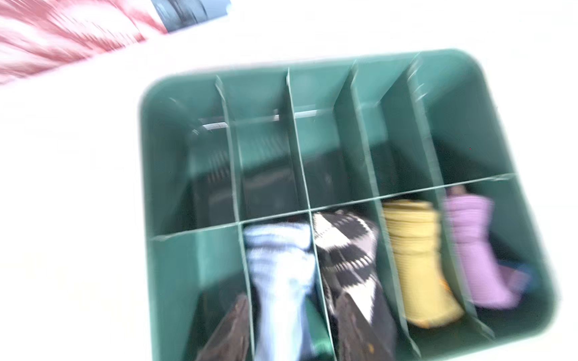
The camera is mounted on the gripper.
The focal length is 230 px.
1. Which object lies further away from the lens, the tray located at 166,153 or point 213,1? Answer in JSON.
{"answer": "point 213,1"}
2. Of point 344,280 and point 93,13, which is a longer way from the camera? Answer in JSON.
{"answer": "point 93,13"}
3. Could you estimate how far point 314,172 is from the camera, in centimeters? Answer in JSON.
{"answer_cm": 26.3}
